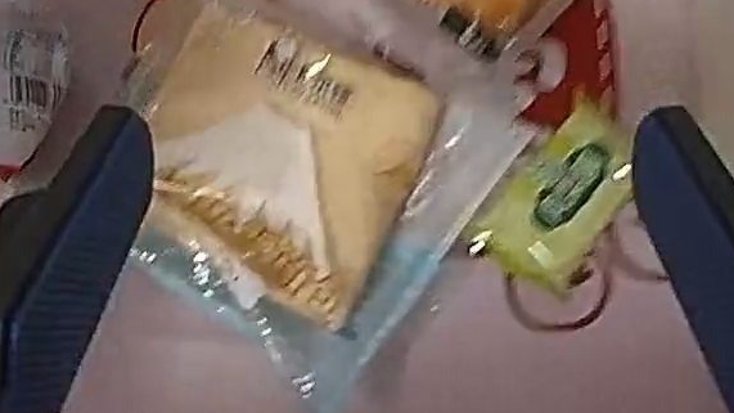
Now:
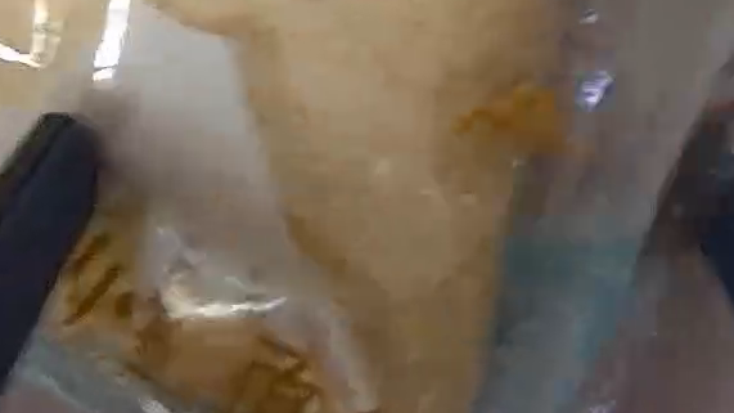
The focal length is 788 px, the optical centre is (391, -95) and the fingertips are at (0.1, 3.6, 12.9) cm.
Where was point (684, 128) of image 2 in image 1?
[466, 208]
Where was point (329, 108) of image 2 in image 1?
[335, 164]
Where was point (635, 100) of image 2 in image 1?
[451, 198]
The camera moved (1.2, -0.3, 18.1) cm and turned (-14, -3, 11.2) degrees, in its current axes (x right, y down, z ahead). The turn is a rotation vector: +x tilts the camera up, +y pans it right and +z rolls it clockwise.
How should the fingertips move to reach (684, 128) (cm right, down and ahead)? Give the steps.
In image 1: (466, 208)
Lens distortion: too large to triangulate
Depth by eye ≈ 11.1 cm
Right of the camera ≈ 4.5 cm
Down from the camera ≈ 3.4 cm
From the fingertips = (right, down, depth) - fingertips = (4.5, 3.4, 11.1) - (0.1, 3.6, 12.9) = (4.4, -0.2, -1.8) cm
Is that point where the fingertips would close? maybe
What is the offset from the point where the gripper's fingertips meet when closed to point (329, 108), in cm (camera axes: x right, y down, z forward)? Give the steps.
In image 1: (335, 164)
Lens distortion: too large to triangulate
Depth by eye ≈ 9.6 cm
Right of the camera = (x - centre x) × depth / focal length = (329 - 391) × 9.6 / 788 = -0.8 cm
Down from the camera = (y - centre y) × depth / focal length = (108 - (-95)) × 9.6 / 788 = 2.5 cm
From the fingertips = (right, down, depth) - fingertips = (-0.8, 2.5, 9.6) - (0.1, 3.6, 12.9) = (-0.9, -1.1, -3.3) cm
Is that point where the fingertips would close? no
